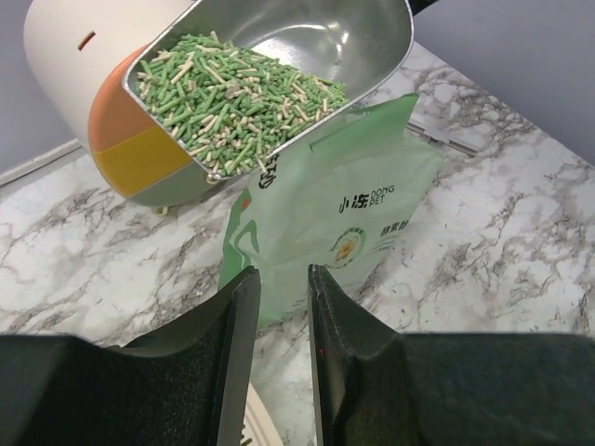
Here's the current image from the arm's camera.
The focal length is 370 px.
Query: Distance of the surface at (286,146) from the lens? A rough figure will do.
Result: About 6 in.
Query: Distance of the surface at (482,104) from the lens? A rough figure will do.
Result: About 27 in.
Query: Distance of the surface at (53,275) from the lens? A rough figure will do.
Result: About 19 in.
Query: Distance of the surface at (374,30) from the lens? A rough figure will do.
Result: About 7 in.
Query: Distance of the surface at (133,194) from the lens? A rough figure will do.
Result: About 17 in.
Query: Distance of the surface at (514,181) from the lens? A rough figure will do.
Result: About 24 in.
